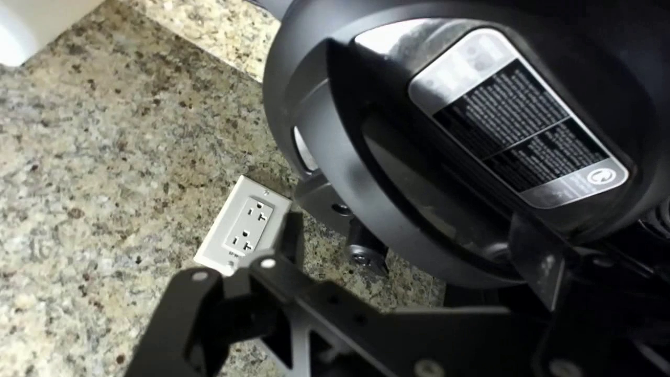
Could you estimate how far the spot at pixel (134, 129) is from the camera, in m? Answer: Around 0.449 m.
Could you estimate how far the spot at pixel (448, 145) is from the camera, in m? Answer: Around 0.194 m.
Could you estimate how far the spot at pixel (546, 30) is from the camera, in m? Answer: Around 0.141 m.
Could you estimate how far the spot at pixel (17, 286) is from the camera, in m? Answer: Around 0.337 m.
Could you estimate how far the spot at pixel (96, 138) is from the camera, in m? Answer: Around 0.426 m.
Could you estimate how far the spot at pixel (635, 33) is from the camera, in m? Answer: Around 0.140 m.
